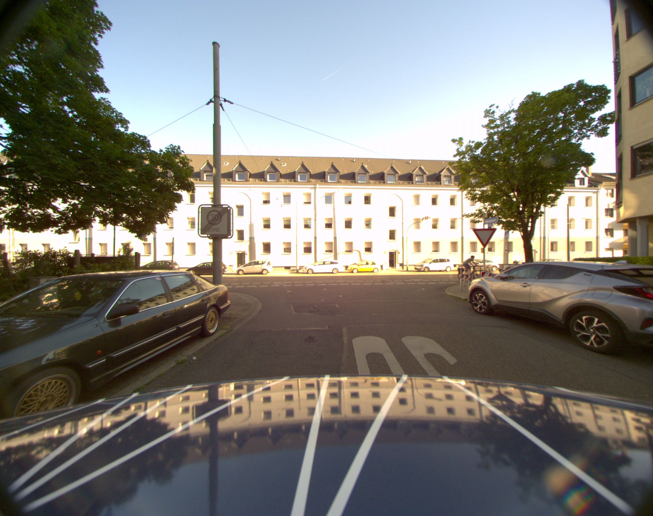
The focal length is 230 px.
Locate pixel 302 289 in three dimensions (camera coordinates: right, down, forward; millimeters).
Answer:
(-1409, 1568, 12672)

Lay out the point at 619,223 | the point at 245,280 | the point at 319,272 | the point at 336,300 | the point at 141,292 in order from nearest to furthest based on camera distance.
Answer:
the point at 141,292 < the point at 336,300 < the point at 619,223 < the point at 245,280 < the point at 319,272

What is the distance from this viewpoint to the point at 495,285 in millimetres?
6054

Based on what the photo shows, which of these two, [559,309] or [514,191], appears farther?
[514,191]

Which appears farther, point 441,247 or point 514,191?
point 441,247

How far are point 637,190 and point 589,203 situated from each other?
113 feet

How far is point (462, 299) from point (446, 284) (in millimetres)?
5592

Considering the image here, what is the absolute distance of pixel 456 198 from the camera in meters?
30.5

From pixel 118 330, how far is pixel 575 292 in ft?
23.4

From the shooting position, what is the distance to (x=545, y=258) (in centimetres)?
3113

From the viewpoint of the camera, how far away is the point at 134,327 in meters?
2.98

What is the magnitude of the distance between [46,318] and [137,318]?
814mm

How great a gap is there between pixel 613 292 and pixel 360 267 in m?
22.1

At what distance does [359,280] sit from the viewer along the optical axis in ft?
55.9

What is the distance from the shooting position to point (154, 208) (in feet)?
21.5

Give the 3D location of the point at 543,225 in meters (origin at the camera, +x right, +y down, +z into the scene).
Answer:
(29.16, -4.72, 31.03)

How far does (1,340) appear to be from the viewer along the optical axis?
228 centimetres

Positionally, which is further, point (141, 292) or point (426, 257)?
point (426, 257)

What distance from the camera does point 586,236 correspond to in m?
31.5

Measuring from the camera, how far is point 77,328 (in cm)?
260

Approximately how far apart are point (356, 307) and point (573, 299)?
16.7 feet

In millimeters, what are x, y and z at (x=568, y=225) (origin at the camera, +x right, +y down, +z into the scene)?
(30355, -4383, 28938)

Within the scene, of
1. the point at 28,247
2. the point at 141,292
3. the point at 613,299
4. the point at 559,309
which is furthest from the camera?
the point at 28,247
